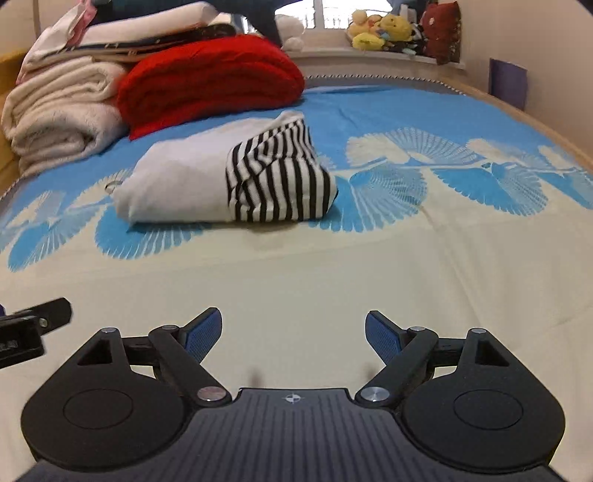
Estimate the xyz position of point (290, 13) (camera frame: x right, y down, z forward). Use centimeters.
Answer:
(-2.0, -170.0, 147.4)

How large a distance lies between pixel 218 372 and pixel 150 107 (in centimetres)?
79.9

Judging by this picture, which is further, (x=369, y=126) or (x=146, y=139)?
(x=146, y=139)

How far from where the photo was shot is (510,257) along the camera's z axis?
0.874 ft

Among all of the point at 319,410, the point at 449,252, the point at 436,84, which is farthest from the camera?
the point at 436,84

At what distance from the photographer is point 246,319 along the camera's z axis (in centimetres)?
23.9

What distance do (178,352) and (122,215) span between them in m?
0.356

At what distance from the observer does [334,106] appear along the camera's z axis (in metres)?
0.723

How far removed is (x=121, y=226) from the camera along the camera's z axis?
38.1cm

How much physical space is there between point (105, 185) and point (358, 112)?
2.171 ft

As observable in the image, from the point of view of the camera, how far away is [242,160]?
32.3 cm

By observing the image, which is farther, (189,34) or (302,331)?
(189,34)

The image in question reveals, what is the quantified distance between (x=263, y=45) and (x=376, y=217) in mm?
675

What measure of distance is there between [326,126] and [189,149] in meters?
0.361

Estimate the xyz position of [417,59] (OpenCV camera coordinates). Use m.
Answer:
(0.617, -0.937, 1.043)

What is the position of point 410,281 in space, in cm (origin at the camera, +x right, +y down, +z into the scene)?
(11.8, 3.4, 26.2)

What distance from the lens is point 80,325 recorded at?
0.241 metres

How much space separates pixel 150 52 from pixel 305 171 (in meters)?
0.793

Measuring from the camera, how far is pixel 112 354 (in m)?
0.066

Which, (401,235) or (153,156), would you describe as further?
(153,156)

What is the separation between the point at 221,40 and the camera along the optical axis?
639 mm

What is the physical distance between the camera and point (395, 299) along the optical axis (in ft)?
0.816

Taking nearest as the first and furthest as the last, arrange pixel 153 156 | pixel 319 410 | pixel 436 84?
pixel 319 410, pixel 153 156, pixel 436 84
